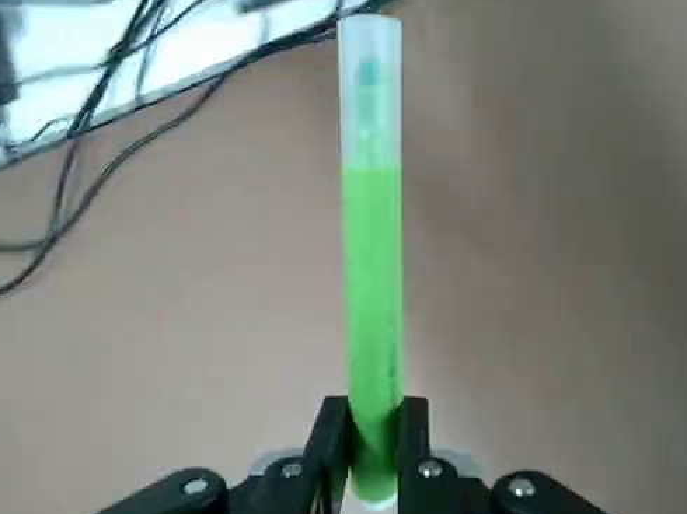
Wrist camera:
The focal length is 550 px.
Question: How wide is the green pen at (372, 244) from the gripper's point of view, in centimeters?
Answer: 1.4 centimeters

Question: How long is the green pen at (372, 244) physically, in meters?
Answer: 0.124 meters

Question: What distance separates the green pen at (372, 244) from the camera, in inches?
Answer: 5.2 inches

